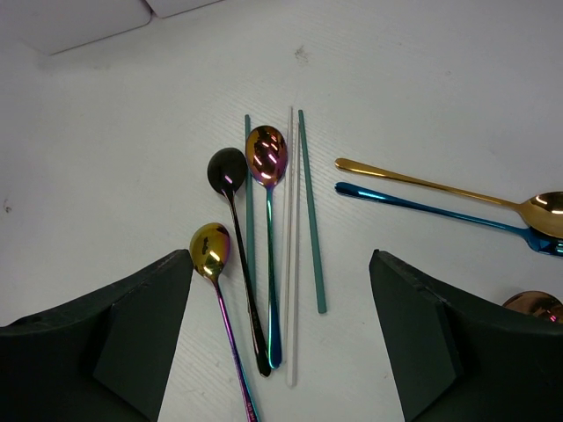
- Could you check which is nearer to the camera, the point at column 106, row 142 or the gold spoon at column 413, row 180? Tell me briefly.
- Should be the gold spoon at column 413, row 180.
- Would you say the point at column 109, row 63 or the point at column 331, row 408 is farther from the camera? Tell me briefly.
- That's the point at column 109, row 63.
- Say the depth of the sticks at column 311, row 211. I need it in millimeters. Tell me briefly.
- Roughly 308 mm.
